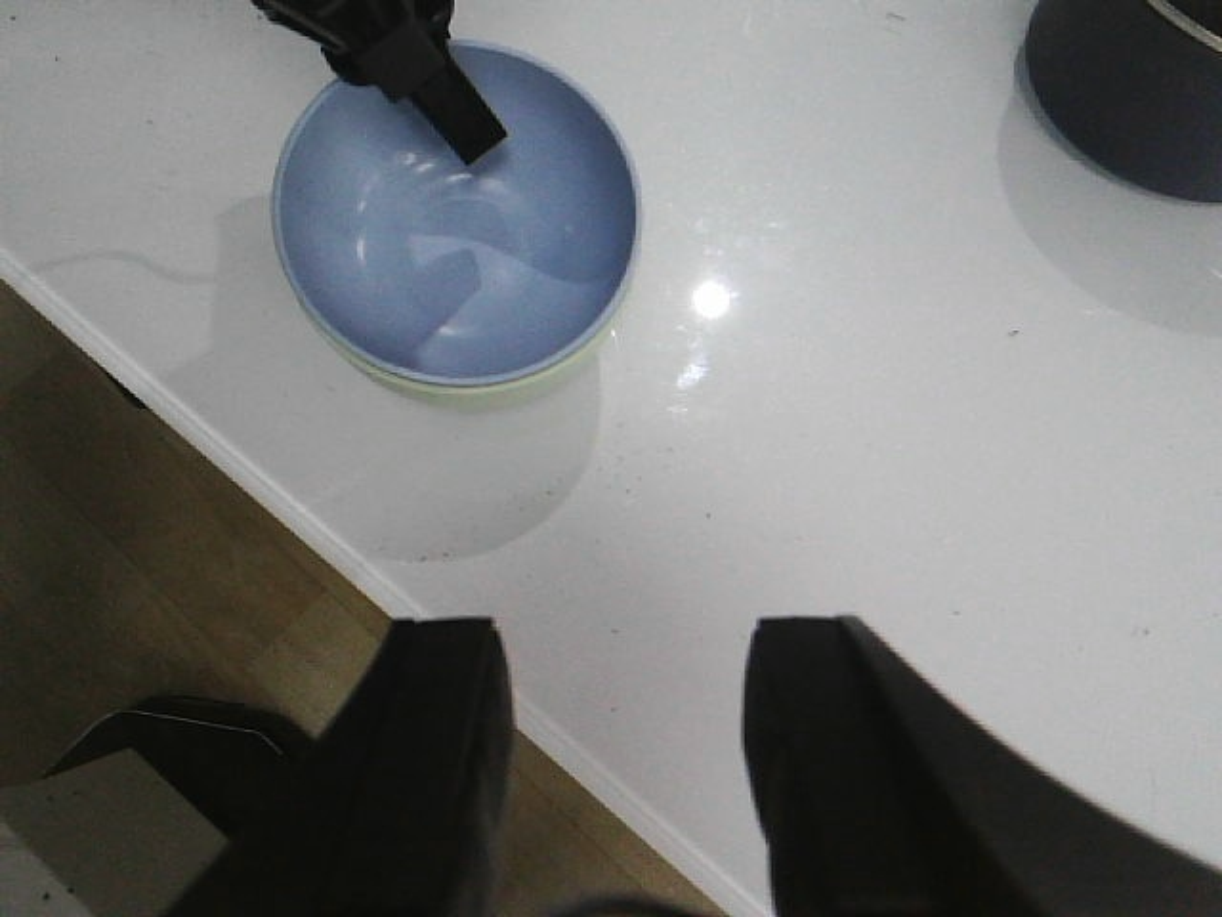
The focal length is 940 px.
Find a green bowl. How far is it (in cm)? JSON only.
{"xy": [459, 386], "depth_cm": 33.7}
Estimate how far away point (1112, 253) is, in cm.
44.8
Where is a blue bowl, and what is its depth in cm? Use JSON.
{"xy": [478, 228], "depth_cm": 40.2}
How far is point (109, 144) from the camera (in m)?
0.438
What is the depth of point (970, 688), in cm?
36.3
